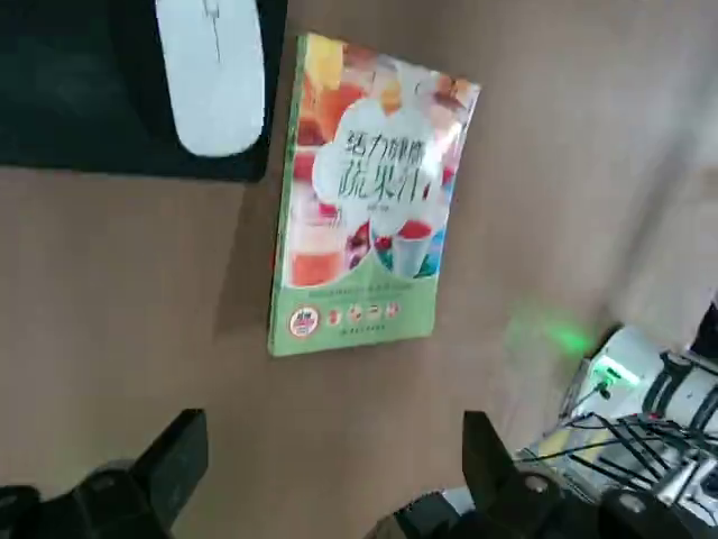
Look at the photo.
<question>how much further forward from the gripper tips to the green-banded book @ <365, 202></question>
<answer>The green-banded book @ <365, 202>: 22.0cm.</answer>
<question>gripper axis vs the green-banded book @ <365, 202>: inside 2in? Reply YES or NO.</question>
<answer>NO</answer>
